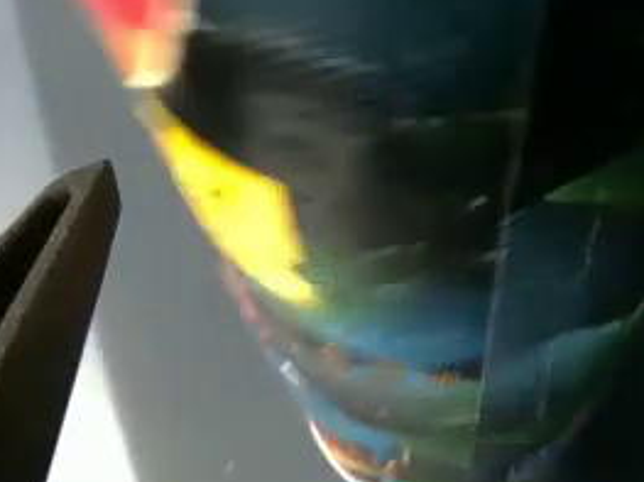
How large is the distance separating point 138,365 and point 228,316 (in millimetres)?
27

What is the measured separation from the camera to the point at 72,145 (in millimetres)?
253

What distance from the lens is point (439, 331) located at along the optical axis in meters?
0.085

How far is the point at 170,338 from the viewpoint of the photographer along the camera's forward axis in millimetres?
223

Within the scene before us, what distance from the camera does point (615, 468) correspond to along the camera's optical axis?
200 mm

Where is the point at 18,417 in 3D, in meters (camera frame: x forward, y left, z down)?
(0.091, 0.033, 0.019)

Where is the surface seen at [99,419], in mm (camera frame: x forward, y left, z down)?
(215, 57, 46)

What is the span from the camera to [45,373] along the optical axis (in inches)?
3.84

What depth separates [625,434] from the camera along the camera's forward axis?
0.203 meters

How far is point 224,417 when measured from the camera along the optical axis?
0.697 ft

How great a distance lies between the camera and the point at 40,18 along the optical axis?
0.913ft

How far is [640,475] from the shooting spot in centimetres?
19.9

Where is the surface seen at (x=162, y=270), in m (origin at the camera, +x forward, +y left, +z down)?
(0.231, 0.044, 0.008)
